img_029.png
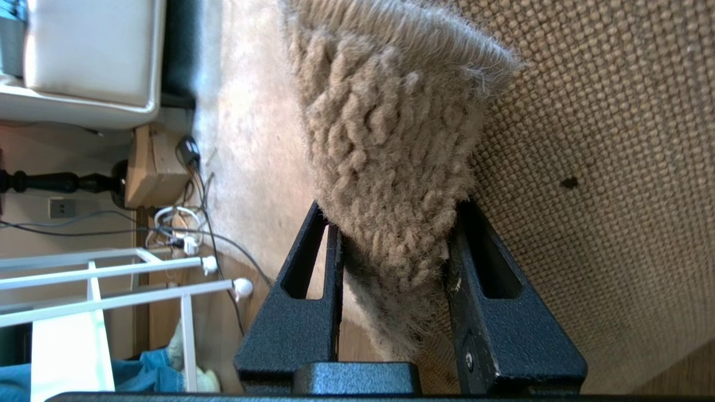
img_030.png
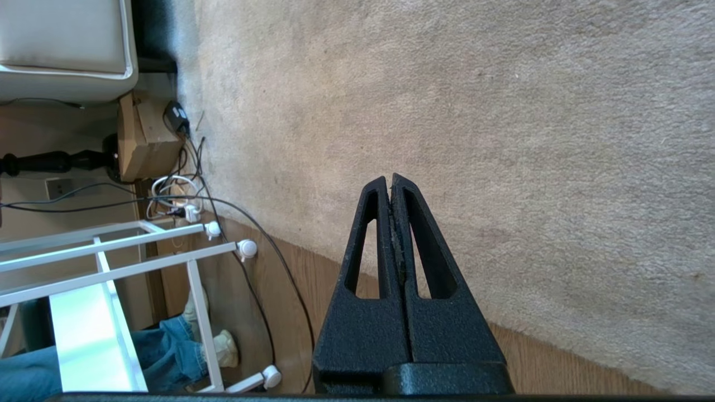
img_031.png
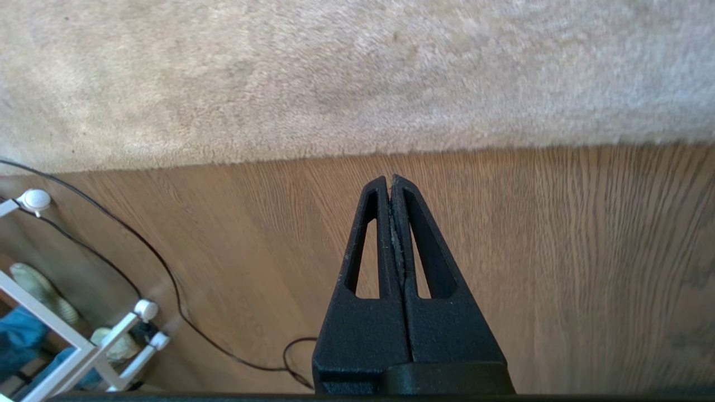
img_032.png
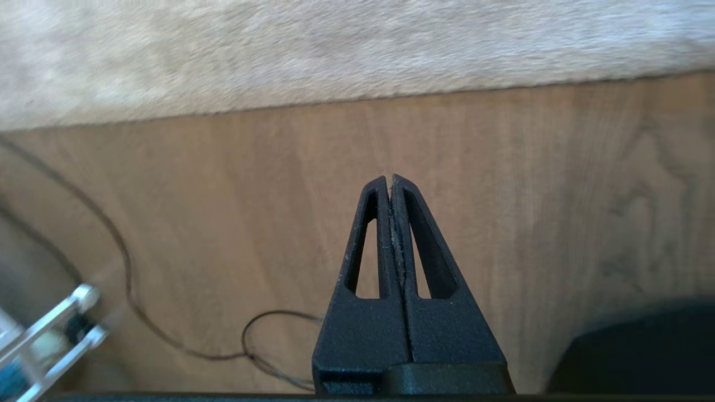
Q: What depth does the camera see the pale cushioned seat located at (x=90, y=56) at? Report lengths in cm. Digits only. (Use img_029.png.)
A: 100
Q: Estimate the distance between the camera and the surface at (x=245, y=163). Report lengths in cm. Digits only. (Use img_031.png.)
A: 49
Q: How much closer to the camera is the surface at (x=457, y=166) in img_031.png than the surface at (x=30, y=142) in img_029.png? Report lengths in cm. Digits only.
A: 108
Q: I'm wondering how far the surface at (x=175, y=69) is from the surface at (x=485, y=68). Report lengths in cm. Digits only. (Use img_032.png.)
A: 41
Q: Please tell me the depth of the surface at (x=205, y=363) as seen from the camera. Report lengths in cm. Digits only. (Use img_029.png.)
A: 125
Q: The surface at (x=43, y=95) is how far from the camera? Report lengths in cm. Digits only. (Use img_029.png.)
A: 96
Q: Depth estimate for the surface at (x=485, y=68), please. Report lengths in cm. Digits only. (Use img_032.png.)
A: 40
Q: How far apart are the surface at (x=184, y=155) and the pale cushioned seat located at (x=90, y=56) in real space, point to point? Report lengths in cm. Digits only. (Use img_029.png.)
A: 38
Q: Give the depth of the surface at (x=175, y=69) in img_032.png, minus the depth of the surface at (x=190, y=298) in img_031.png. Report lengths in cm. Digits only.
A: -30
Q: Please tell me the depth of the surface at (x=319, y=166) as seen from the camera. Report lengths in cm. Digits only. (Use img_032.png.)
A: 52
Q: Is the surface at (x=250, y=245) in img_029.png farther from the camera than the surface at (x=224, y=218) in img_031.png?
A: yep
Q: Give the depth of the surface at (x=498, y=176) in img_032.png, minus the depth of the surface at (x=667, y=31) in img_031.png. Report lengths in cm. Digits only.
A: 21
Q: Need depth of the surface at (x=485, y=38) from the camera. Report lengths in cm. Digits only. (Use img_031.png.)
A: 29
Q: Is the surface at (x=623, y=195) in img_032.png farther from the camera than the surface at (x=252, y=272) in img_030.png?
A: nope
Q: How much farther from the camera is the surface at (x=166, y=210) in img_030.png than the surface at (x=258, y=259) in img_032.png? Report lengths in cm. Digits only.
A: 72
